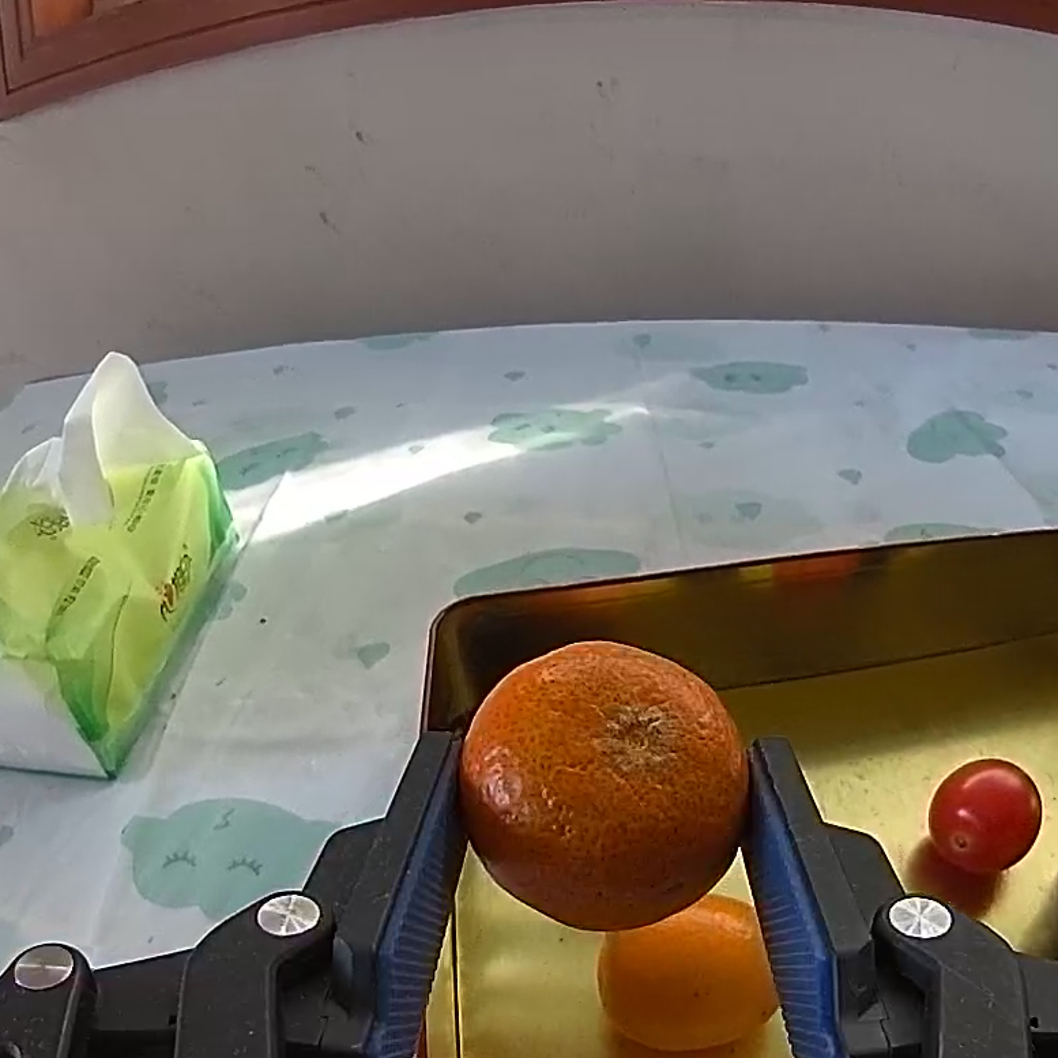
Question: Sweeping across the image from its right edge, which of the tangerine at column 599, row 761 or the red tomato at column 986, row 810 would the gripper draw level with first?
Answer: the red tomato

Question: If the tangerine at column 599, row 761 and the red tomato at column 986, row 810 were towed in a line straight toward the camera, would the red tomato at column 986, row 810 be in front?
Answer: no

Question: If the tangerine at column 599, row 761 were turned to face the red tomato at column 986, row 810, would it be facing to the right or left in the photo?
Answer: right

